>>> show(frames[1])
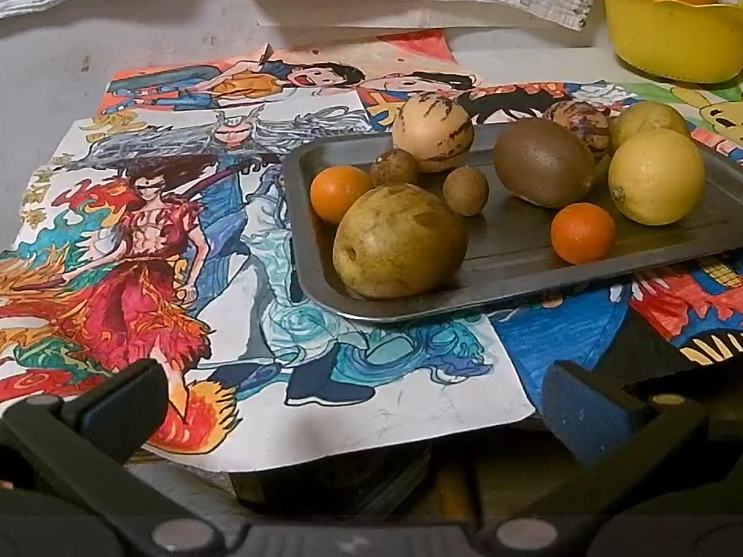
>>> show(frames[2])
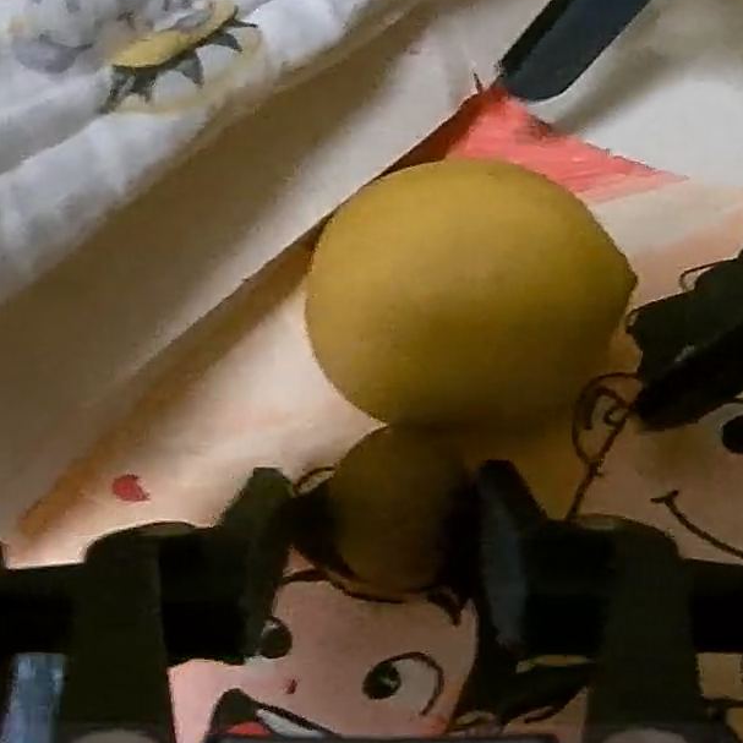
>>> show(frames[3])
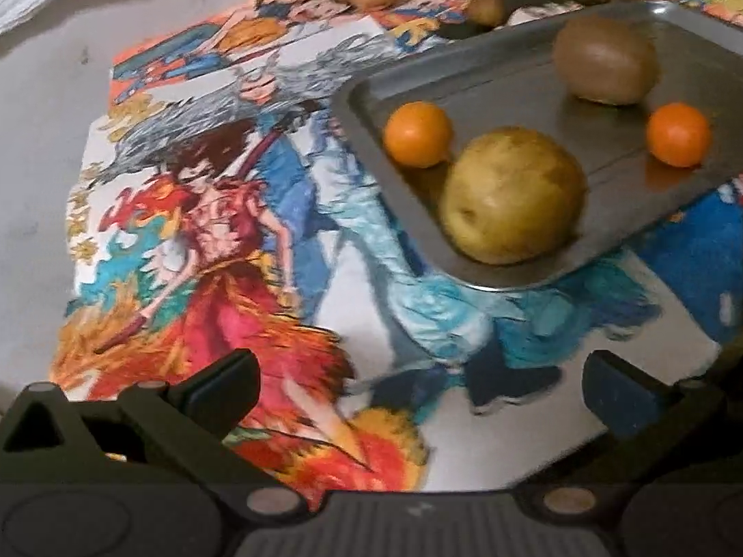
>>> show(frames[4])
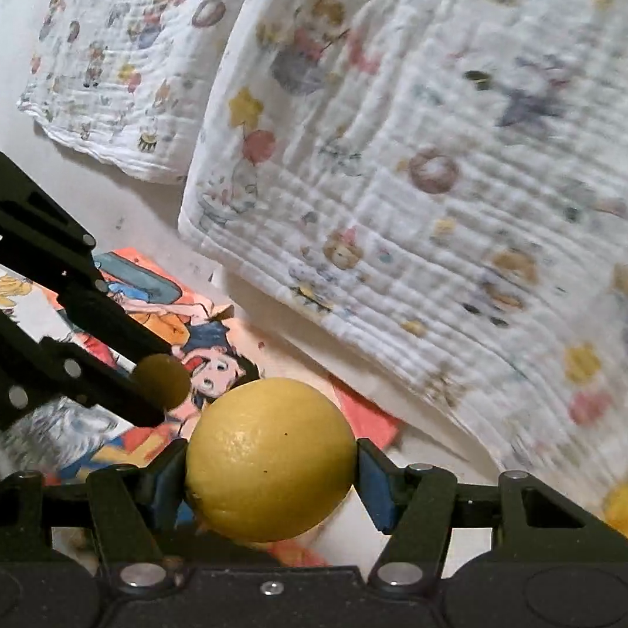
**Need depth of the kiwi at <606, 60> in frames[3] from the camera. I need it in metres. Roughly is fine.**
0.25 m

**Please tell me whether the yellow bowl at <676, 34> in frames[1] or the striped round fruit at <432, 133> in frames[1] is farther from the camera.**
the yellow bowl

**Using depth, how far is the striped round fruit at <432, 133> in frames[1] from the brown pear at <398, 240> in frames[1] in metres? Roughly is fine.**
0.14 m

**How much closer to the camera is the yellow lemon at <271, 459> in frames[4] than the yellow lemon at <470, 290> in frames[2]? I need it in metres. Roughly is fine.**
0.04 m

